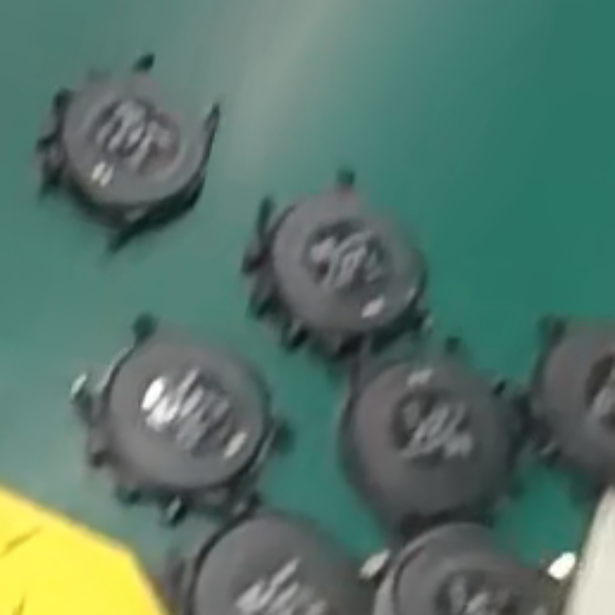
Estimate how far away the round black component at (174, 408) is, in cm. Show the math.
Endpoints: (79, 416), (274, 417)
Real span ≈ 5.0 cm
Span in pixels = √((274 - 79)² + (417 - 416)²) = 195 px
Focal length ≈ 1530 px
Distance from the camera = focal length × real span / span in pixels = 1530 × 5.0 / 195 = 39.2 cm
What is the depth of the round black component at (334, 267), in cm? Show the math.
Endpoints: (341, 175), (341, 360)
Real span ≈ 5.1 cm
Span in pixels = 360 - 175 = 185 px
Distance from the camera = focal length × real span / span in pixels = 1530 × 5.1 / 185 = 42.2 cm
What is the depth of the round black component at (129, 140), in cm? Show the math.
Endpoints: (57, 92), (196, 201)
Real span ≈ 5.0 cm
Span in pixels = √((196 - 57)² + (201 - 92)²) = 177 px
Distance from the camera = focal length × real span / span in pixels = 1530 × 5.0 / 177 = 43.2 cm
